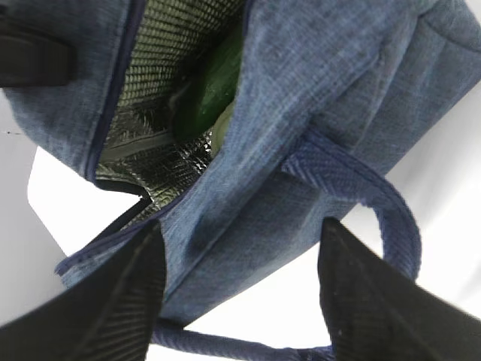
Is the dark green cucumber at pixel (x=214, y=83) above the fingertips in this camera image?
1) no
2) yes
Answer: 2)
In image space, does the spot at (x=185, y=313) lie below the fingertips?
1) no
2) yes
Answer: 2)
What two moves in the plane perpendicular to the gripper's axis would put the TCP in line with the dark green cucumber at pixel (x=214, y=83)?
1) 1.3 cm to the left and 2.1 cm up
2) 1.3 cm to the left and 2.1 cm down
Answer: 1)
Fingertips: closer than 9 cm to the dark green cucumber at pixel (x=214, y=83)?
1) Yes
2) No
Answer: 2)
